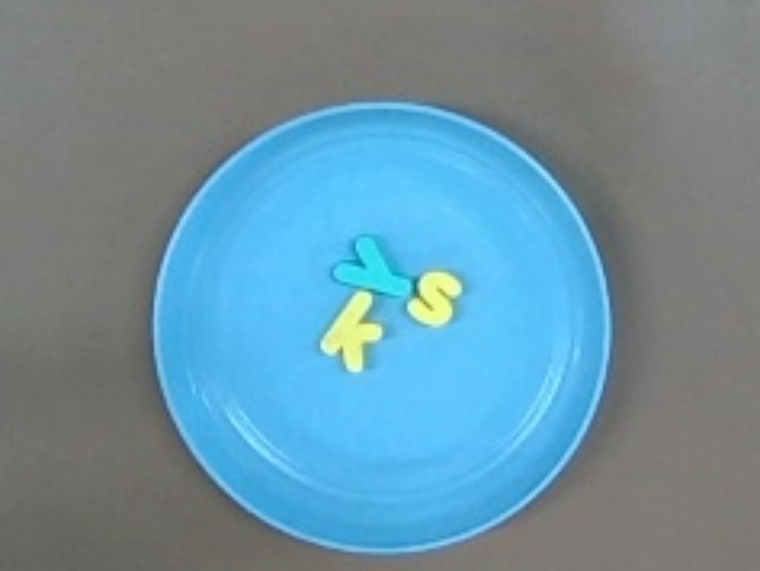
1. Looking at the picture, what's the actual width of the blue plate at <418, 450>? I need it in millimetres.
198
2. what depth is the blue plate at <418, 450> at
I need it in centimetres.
56.0
